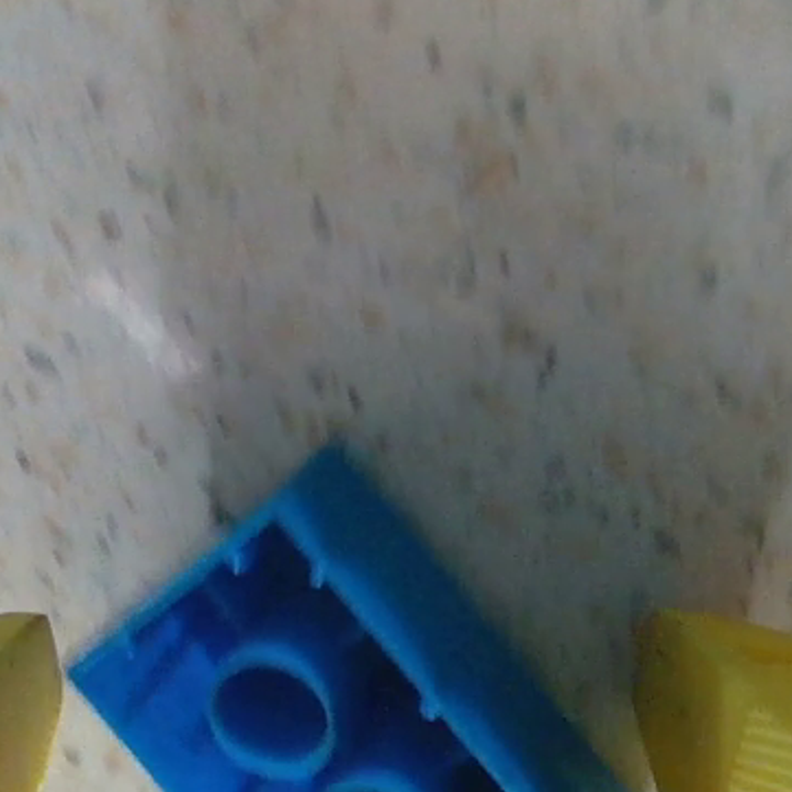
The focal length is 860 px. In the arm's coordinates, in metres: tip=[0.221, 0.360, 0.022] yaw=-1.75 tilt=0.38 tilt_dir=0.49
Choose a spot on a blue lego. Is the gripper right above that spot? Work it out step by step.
Blue lego: pixel (338, 698)
Where the gripper would land: (345, 654)
Offset right in the image ≈ 0.002 m
Offset up in the image ≈ 0.000 m
Image right, in the arm's axes = (cos(yaw), sin(yaw)) = (cos(-1.75), sin(-1.75)) = (-0.178, -0.984)
Image up, in the arm's axes = (-sin(yaw), cos(yaw)) = (0.984, -0.178)
Move = offset right × image right + offset up × image up = 0.002 × (-0.178, -0.984) + 0.000 × (0.984, -0.178) = (0.000, -0.002) m
Goal = tip + move = (0.221, 0.360) + (0.000, -0.002) = (0.221, 0.358) m
Length of the move = √(0.000² + (-0.002)²) = 0.002 m
Lined up (within 0.02 m)? 0.002 < 0.02, so yes
